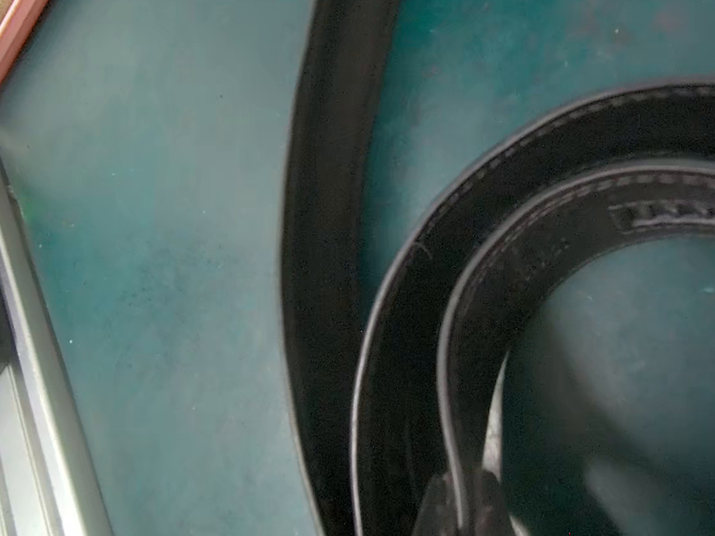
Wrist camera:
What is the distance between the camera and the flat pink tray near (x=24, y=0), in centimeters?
I'd estimate 34.3 centimeters.

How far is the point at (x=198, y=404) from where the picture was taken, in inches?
The point at (x=198, y=404) sits about 7.4 inches away.

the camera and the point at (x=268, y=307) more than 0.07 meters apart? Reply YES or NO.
YES

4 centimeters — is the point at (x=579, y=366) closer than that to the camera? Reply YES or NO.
NO

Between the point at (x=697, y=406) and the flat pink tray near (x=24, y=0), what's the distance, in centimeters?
44.0 centimeters or so.

